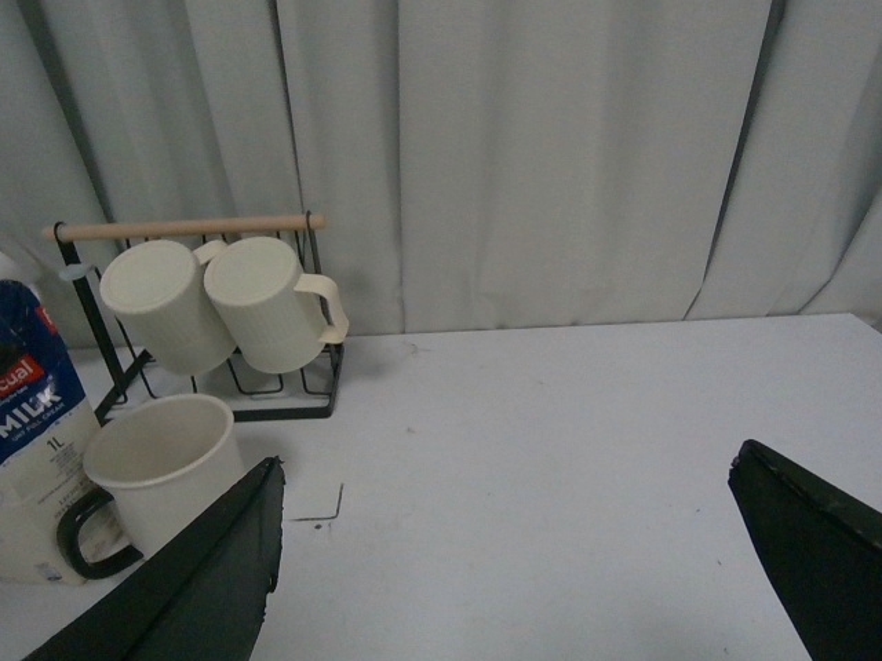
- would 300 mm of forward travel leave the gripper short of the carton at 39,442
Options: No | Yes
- No
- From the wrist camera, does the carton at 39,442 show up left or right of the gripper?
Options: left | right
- left
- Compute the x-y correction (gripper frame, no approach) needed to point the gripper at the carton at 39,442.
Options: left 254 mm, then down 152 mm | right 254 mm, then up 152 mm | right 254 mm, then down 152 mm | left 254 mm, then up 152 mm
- left 254 mm, then down 152 mm
